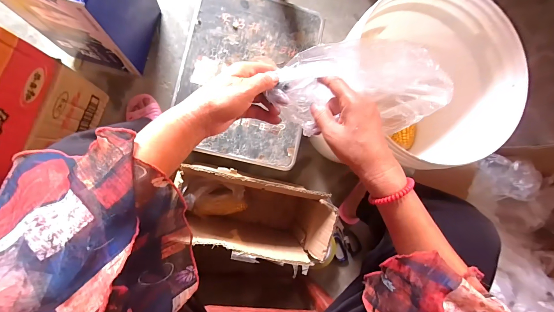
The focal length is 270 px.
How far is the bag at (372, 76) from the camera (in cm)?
35.3
